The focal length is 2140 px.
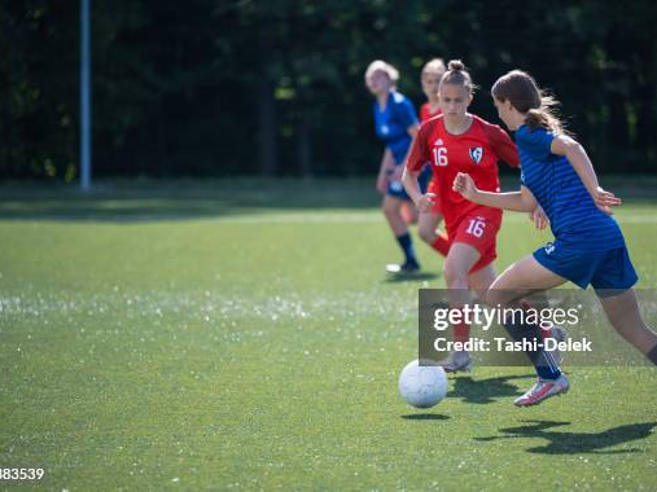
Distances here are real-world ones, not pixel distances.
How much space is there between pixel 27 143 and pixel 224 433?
50.0m

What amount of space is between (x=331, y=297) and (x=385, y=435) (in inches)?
395

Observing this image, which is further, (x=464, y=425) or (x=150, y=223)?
(x=150, y=223)

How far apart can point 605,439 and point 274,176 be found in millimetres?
53354

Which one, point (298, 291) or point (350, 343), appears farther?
point (298, 291)

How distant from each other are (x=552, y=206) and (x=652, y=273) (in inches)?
469

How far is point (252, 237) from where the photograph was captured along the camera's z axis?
1309 inches

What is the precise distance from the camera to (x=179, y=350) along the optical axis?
16.2 meters

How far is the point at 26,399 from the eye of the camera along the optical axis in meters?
13.0

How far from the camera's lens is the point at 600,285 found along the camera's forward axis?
11.8 metres

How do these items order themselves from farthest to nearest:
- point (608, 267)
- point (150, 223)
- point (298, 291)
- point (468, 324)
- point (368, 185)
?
point (368, 185), point (150, 223), point (298, 291), point (468, 324), point (608, 267)

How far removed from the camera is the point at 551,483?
9.55 metres

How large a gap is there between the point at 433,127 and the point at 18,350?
12.2 ft

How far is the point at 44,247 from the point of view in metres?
30.0

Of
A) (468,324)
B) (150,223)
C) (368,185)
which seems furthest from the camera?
(368,185)

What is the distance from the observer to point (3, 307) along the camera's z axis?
787 inches

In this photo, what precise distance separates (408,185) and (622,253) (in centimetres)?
351

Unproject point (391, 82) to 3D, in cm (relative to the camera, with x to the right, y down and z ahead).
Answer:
(70, -181, 2356)

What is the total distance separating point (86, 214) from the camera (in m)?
41.3

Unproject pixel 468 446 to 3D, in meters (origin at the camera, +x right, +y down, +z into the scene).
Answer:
(0.71, 1.02, 10.86)

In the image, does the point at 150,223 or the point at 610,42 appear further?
the point at 610,42

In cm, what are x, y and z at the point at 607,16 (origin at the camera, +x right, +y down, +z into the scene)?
(796, -657, 6095)

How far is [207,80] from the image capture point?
209 ft
